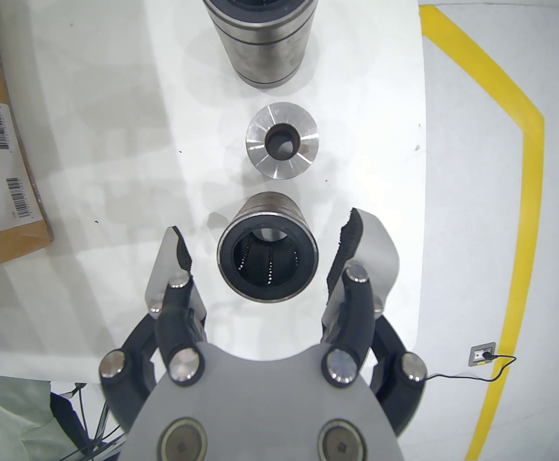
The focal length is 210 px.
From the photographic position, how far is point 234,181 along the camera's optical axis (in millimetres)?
163

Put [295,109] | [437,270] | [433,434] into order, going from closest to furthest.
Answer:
[295,109]
[437,270]
[433,434]

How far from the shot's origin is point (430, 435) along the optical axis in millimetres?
1011

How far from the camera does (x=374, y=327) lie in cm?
7.1

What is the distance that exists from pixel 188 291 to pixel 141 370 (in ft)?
0.10

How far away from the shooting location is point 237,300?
0.19 meters

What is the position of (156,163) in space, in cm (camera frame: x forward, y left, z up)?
(16.2, 9.1, 4.6)

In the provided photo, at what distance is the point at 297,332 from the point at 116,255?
18.4cm

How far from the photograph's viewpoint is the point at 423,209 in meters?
0.16

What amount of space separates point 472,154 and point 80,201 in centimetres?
102.9

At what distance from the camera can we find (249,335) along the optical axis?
0.667ft

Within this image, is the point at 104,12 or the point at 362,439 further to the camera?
the point at 104,12

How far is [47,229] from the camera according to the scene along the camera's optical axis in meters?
0.18

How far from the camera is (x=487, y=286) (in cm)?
78.2

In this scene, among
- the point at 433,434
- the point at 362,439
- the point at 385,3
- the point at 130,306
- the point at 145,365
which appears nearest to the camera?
the point at 362,439

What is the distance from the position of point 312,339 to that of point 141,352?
6.54 inches

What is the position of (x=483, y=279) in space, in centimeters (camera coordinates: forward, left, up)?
(77.6, -86.7, -23.2)

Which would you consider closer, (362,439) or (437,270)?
(362,439)

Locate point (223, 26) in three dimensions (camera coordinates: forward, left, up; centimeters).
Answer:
(8.1, 2.0, 8.1)

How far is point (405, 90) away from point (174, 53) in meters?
0.16

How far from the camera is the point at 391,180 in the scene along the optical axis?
155mm

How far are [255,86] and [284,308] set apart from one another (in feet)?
0.60

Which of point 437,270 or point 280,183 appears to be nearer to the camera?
point 280,183
